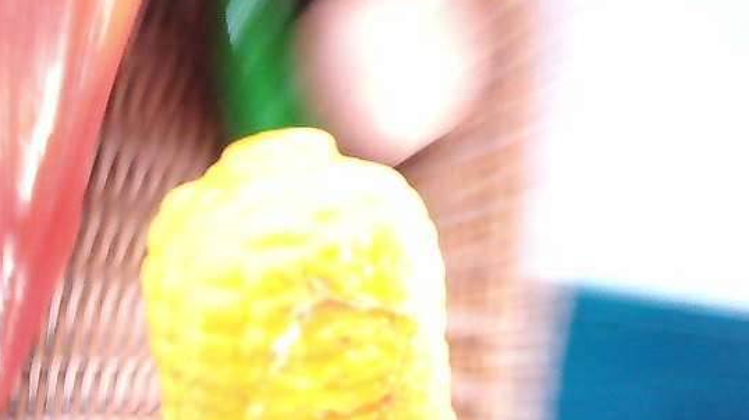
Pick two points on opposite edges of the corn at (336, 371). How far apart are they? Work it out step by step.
Physical size ≈ 4.1 cm
Edge pixels: (160, 386), (449, 363)
Size in pixels = √((449 - 160)² + (386 - 363)²) = 290 px
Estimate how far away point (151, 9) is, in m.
0.193
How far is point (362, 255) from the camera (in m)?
0.079
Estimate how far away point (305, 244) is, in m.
0.077
